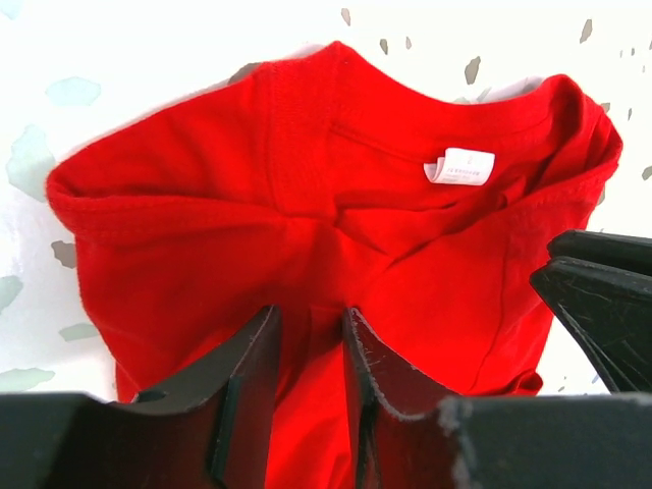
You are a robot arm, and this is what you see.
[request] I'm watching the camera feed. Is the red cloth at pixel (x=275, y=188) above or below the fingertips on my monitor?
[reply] Above
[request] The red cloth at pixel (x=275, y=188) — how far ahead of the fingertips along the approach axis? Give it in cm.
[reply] 3 cm
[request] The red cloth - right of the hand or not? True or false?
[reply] False
